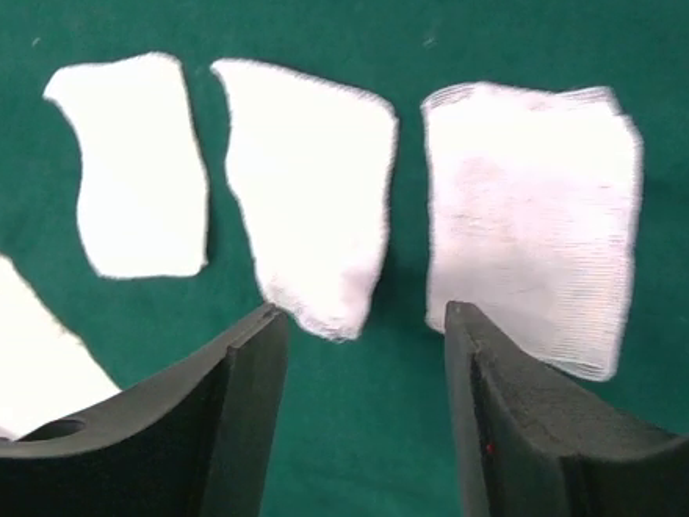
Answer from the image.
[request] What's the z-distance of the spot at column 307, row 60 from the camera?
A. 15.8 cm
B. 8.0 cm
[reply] A
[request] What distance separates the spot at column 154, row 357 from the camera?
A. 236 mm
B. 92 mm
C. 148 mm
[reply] A
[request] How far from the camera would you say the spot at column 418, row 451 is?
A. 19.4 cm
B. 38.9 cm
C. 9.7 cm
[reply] A
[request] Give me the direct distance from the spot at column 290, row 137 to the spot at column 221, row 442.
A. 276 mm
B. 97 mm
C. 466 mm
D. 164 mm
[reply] B
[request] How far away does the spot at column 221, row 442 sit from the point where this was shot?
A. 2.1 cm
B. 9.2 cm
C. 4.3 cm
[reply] B
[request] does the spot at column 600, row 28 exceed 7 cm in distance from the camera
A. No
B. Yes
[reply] B
